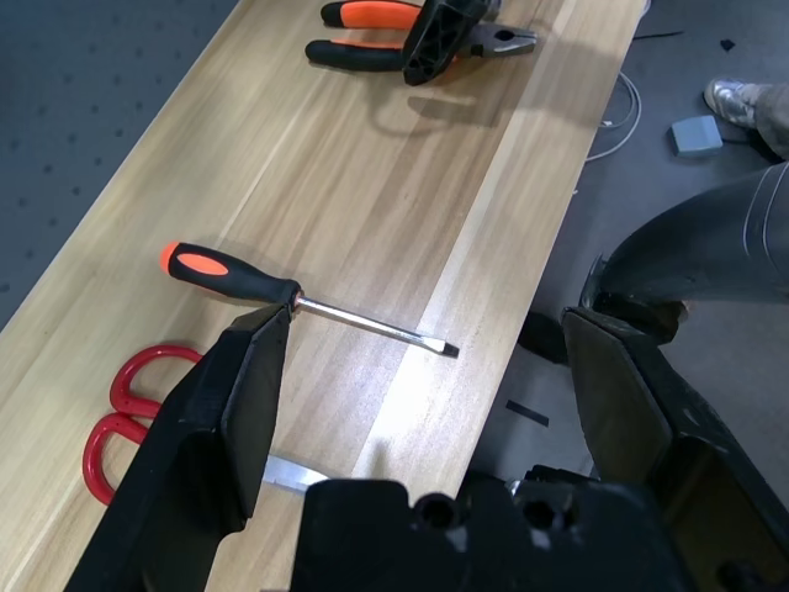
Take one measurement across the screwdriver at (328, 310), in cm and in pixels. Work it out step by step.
Real size ≈ 17.9 cm
Edge pixels: (163, 253), (457, 356)
Size in pixels = sqrt((457 - 163)^2 + (356 - 253)^2) = 312 px
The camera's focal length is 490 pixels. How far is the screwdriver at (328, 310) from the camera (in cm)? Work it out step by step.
Distance from the camera = focal length * real size / size in pixels = 490 * 17.9 / 312 = 28.1 cm
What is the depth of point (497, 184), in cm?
30.1
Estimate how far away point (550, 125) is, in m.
0.313
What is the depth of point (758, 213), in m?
0.328
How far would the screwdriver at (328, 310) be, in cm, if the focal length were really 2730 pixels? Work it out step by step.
Distance from the camera = focal length * real size / size in pixels = 2730 * 17.9 / 312 = 156.6 cm
